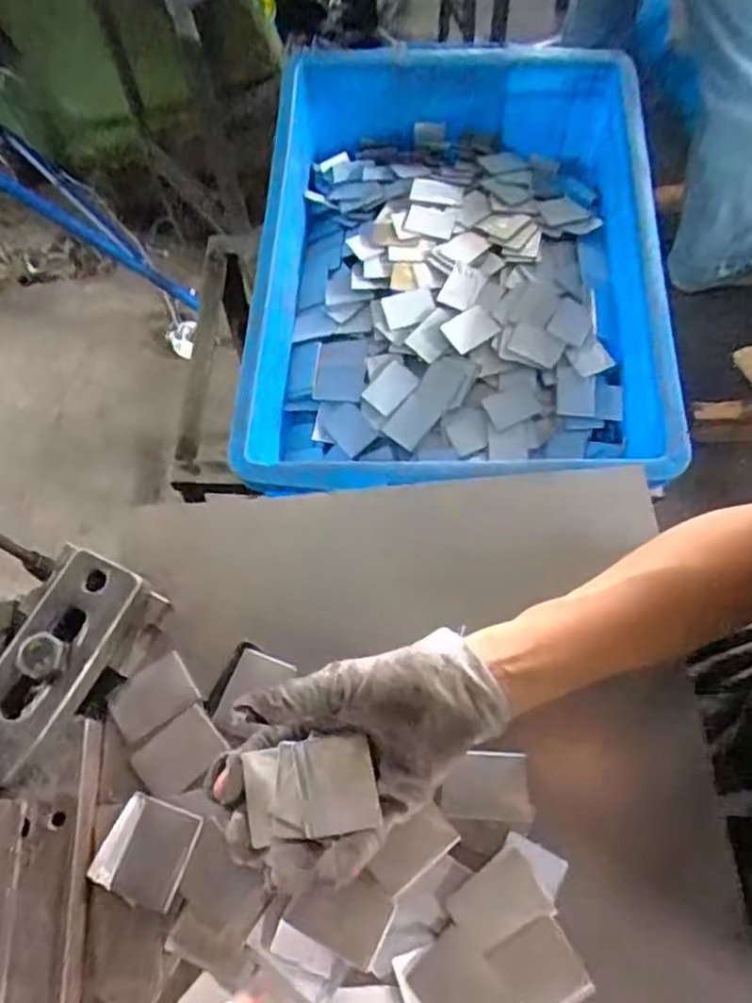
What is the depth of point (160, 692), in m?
0.436
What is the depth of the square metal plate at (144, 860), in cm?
39.9
